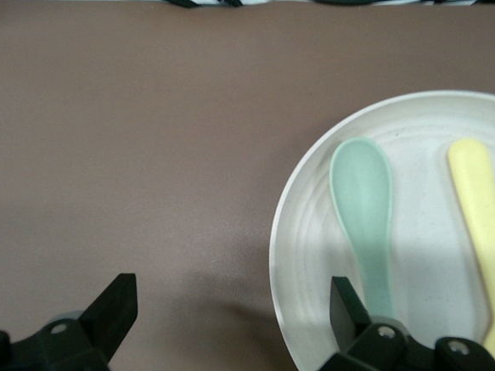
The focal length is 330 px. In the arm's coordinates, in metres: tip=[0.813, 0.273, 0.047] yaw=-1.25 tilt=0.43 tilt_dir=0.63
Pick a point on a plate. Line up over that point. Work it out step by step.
Plate: pixel (440, 298)
Going straight down, the gripper lands at: (248, 292)
Offset right in the image ≈ 0.112 m
Offset up in the image ≈ -0.006 m
Image right, in the arm's axes = (cos(yaw), sin(yaw)) = (cos(-1.25), sin(-1.25)) = (0.315, -0.949)
Image up, in the arm's axes = (-sin(yaw), cos(yaw)) = (0.949, 0.315)
Move = offset right × image right + offset up × image up = 0.112 × (0.315, -0.949) + (-0.006) × (0.949, 0.315) = (0.030, -0.108) m
Goal = tip + move = (0.813, 0.273) + (0.030, -0.108) = (0.843, 0.165) m
Length of the move = √(0.030² + (-0.108)²) = 0.112 m
Lined up to begin with (within 0.02 m)? 0.112 ≥ 0.02, so no
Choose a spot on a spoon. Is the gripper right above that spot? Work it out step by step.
Spoon: pixel (469, 162)
Going straight down, the gripper lands at: (248, 292)
Offset right in the image ≈ 0.139 m
Offset up in the image ≈ 0.072 m
Image right, in the arm's axes = (cos(yaw), sin(yaw)) = (cos(-1.25), sin(-1.25)) = (0.315, -0.949)
Image up, in the arm's axes = (-sin(yaw), cos(yaw)) = (0.949, 0.315)
Move = offset right × image right + offset up × image up = 0.139 × (0.315, -0.949) + 0.072 × (0.949, 0.315) = (0.112, -0.109) m
Goal = tip + move = (0.813, 0.273) + (0.112, -0.109) = (0.925, 0.164) m
Length of the move = √(0.112² + (-0.109)²) = 0.156 m
Lined up (within 0.02 m)? 0.156 ≥ 0.02, so no
